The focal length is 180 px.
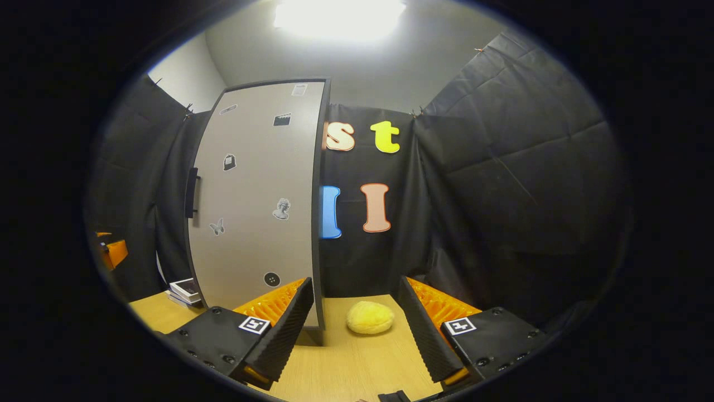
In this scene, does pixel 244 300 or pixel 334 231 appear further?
pixel 334 231

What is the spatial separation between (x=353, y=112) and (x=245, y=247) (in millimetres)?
1098

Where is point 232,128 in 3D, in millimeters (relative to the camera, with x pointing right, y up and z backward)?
(-315, 268, -354)

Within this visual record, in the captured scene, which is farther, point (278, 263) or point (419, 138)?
point (419, 138)

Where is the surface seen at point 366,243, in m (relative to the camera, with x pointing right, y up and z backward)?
(0.090, -0.169, -1.090)

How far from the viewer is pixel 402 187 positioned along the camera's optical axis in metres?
1.074

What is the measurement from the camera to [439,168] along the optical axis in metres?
0.864

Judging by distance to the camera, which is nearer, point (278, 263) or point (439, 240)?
point (278, 263)

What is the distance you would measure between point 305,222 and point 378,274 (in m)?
0.885

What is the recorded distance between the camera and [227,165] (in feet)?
1.166

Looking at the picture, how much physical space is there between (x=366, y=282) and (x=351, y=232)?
1.321 ft

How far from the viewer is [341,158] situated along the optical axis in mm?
1018

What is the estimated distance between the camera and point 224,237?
0.353 meters

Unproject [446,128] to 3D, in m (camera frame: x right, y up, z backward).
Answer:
(0.471, 0.507, -0.726)

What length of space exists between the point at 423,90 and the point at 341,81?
0.639 metres

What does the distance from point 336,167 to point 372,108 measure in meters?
0.540

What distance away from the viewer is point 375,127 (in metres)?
1.022

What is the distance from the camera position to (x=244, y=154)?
363mm

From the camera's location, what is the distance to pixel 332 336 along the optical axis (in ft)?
1.595

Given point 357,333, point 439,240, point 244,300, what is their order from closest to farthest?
point 244,300 → point 357,333 → point 439,240

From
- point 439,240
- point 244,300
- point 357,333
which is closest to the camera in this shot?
point 244,300

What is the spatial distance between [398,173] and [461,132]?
486 mm

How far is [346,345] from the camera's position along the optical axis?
440 millimetres
